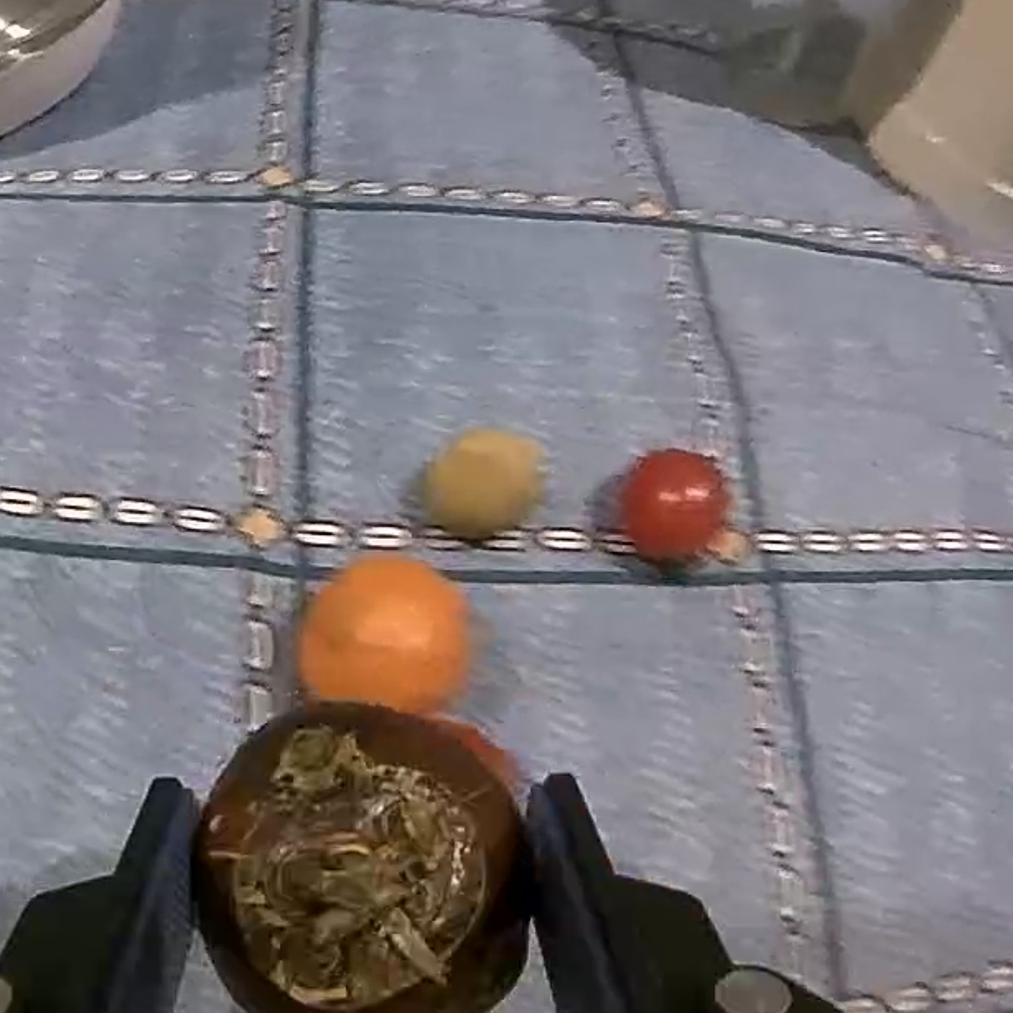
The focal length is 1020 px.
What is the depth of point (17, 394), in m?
0.27
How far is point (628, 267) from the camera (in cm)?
31.2
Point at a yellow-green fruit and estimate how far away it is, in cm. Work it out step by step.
Location: (486, 480)
Opposite edges: (422, 485), (542, 485)
Span in pixels = 542 - 422 = 120 px
Real span ~ 3.0 cm
Distance = focal length * real span / span in pixels = 1020 * 3.0 / 120 = 25.5 cm
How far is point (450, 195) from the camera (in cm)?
32.5
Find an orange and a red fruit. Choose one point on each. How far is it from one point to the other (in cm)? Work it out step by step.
Orange: at (386, 636), depth ~ 21.3 cm
Red fruit: at (669, 494), depth ~ 25.1 cm
Offset in the image plane ~ 8.0 cm
Depth offset = 25.1 - 21.3 = 3.8 cm
Straight-line distance = sqrt(offset in the image plane**2 + depth offset**2) = sqrt(8.0**2 + 3.8**2) = 8.9 cm
